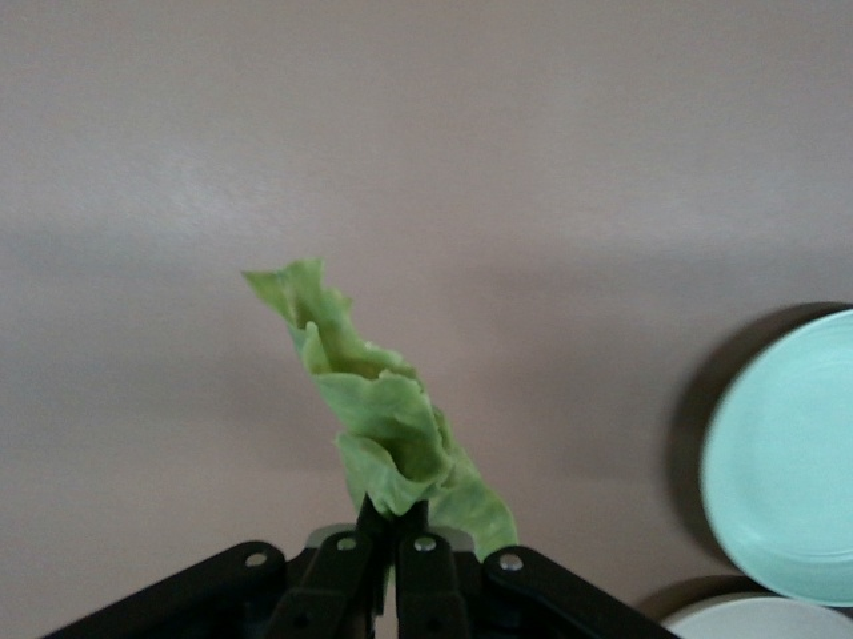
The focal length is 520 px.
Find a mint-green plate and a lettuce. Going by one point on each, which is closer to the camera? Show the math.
Mint-green plate: at (777, 453), depth: about 33.6 cm
Lettuce: at (401, 453), depth: about 13.4 cm
Compare the depths: 13.4 < 33.6
Answer: lettuce
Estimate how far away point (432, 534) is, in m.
0.125
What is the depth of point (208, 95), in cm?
30.5
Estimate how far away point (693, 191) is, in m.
0.315
